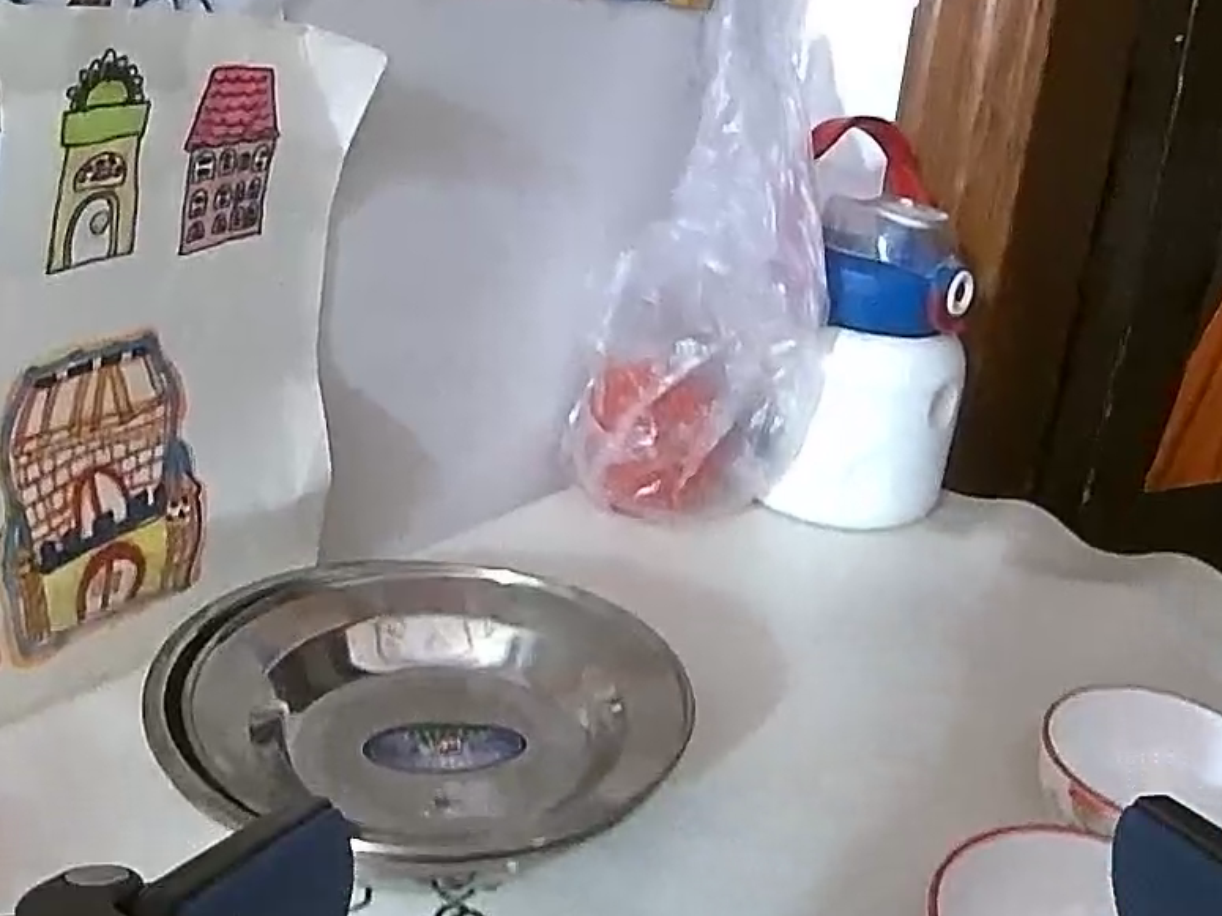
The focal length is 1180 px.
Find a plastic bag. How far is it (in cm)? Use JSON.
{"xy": [697, 401], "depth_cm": 50.5}
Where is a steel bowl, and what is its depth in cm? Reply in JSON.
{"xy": [469, 714], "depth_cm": 37.1}
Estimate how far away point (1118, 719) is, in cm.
39.5
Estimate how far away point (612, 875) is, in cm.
33.0
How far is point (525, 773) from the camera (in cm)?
35.0
